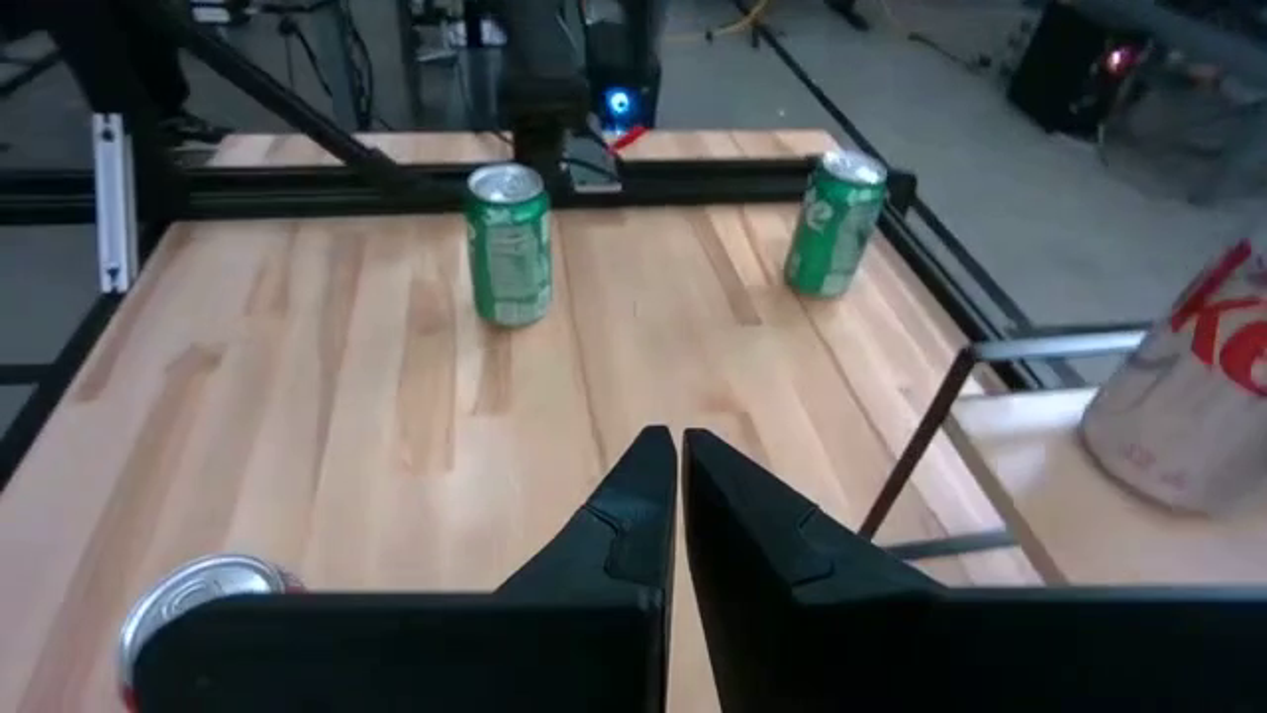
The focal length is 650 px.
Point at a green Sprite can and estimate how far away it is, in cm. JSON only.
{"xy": [507, 199], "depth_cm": 46.4}
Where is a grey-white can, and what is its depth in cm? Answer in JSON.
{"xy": [222, 575], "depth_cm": 24.5}
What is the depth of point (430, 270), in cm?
59.1
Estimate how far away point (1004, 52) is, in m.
3.508
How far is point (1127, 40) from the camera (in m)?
2.672
